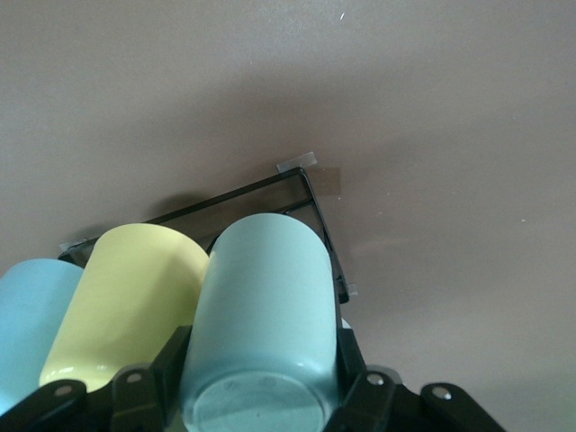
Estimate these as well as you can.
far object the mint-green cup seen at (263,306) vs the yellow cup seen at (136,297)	yellow cup
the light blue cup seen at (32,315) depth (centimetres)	19.8
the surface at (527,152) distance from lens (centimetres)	26.6
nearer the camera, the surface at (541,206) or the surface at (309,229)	surface at (309,229)
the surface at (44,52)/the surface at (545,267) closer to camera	surface at (44,52)
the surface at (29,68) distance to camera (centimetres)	24.2
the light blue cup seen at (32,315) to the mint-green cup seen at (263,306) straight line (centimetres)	15.2
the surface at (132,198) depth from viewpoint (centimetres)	28.4
